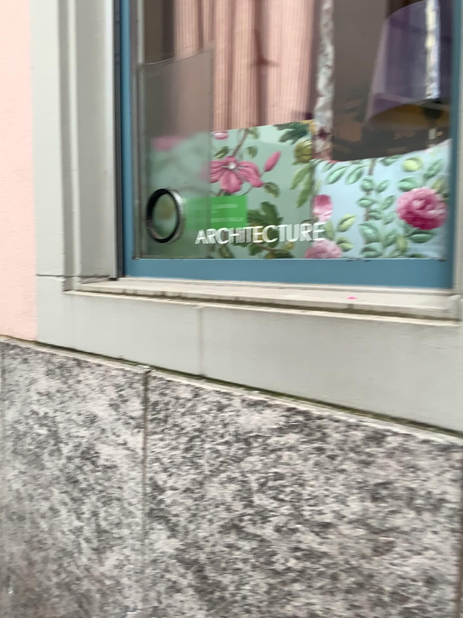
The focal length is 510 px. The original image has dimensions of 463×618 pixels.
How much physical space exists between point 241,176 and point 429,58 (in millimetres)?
521

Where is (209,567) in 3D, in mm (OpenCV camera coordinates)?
(-38, 487, 945)

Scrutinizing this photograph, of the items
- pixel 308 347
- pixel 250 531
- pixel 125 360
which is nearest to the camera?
pixel 308 347

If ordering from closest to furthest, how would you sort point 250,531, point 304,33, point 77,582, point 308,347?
1. point 308,347
2. point 250,531
3. point 77,582
4. point 304,33

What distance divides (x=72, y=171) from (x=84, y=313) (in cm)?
36

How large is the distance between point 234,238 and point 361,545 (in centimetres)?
70

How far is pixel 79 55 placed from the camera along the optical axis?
1.25 metres

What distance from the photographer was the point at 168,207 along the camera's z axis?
1.34 metres

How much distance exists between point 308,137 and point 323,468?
759 mm

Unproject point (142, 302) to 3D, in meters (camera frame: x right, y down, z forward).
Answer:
(-0.18, 0.00, 1.07)

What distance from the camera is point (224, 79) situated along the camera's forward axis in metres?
1.48

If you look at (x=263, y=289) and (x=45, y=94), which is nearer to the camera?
(x=263, y=289)

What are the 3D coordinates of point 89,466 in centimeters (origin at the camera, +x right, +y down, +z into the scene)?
(-32, 37, 116)

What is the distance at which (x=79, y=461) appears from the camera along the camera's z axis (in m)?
1.19

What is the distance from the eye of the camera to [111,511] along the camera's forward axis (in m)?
1.12

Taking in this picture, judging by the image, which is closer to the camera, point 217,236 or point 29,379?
point 217,236

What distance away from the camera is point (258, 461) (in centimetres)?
85

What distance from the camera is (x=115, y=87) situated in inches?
51.7

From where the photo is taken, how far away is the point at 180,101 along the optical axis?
150cm

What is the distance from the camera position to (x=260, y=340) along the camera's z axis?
0.86 meters

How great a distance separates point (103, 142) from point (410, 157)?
2.55 ft

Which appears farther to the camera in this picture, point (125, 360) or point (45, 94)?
point (45, 94)

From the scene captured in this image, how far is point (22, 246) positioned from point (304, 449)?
944mm
